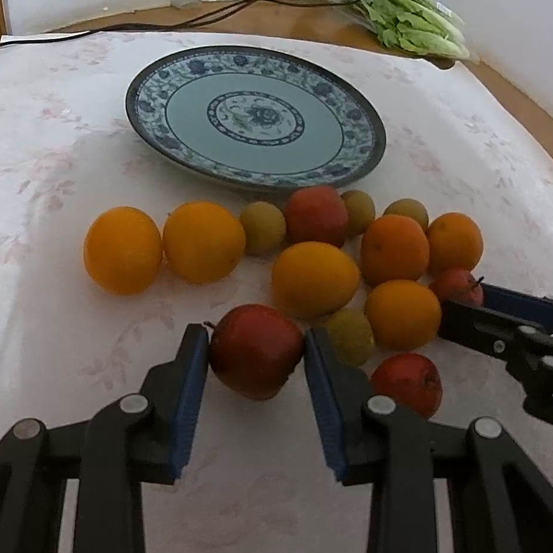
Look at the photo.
Find a large red apple. Give the pixel, then the depth in mm. Answer: 255,350, 109mm
At which pixel can you see the empty blue-and-white plate, and how far away, in mm? Answer: 257,116, 239mm
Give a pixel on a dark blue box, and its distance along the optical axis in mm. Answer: Not in frame.
